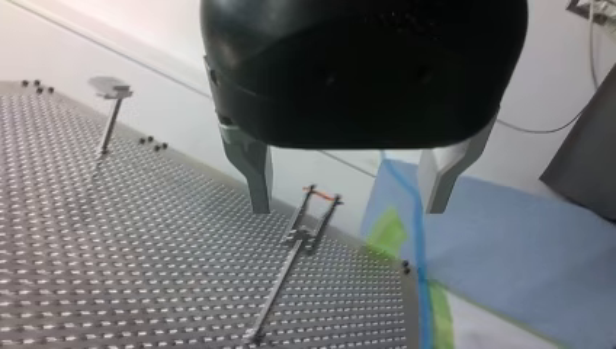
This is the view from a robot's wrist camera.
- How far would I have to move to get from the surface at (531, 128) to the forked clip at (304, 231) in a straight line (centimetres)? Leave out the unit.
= 116.4
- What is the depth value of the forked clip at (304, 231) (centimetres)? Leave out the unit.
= 40.8
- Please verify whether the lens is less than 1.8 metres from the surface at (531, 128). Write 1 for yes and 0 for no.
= 1
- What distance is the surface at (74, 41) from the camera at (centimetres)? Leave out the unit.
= 129.4
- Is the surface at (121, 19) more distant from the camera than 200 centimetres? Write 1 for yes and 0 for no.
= 0
